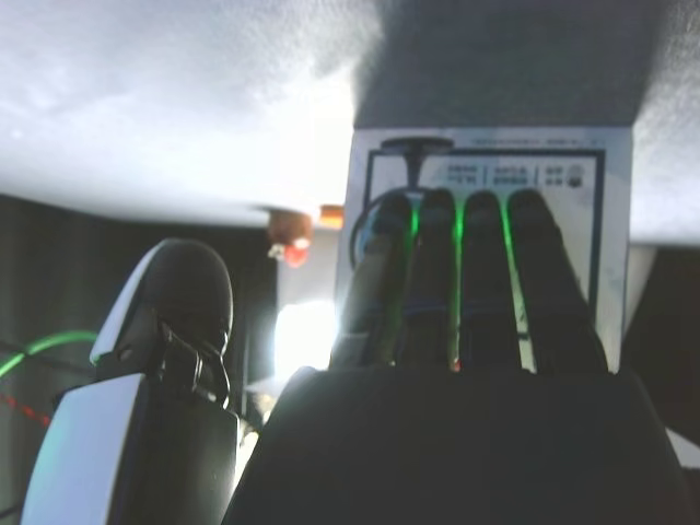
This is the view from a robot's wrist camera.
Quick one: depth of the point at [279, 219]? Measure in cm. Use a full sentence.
Looking through the camera, the point at [279, 219] is about 47.2 cm away.
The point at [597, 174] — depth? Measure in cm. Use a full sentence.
The camera depth at the point at [597, 174] is 16.2 cm.
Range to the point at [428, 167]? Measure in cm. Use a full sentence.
From where the picture was taken, the point at [428, 167] is about 18.3 cm away.
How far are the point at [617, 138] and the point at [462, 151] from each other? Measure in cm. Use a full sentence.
Taking depth into account, the point at [617, 138] and the point at [462, 151] are 7.4 cm apart.
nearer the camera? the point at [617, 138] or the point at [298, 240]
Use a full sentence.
Out of the point at [617, 138] and the point at [298, 240], closest to the camera is the point at [617, 138].
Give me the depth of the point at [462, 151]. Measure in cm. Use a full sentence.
The distance between the lens and the point at [462, 151] is 17.9 cm.
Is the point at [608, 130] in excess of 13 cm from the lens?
yes
